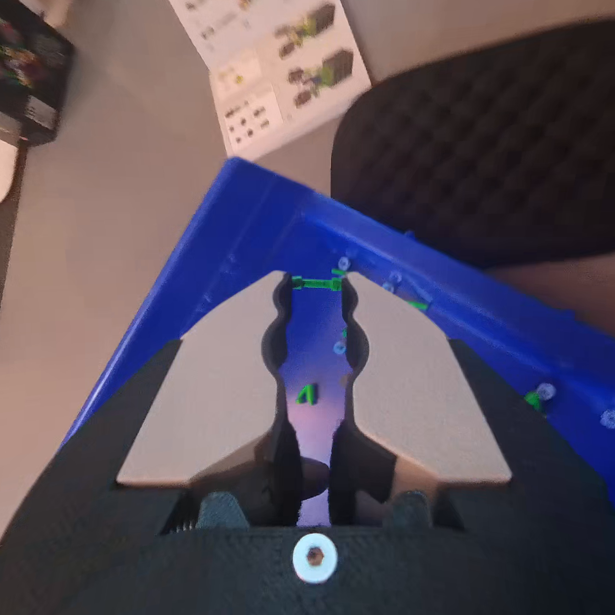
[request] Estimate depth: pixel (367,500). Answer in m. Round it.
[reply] 0.17 meters.
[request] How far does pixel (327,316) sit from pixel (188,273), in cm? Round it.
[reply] 10 centimeters.
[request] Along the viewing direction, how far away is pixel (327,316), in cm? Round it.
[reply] 24 centimeters.
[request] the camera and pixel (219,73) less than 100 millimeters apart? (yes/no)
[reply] No.
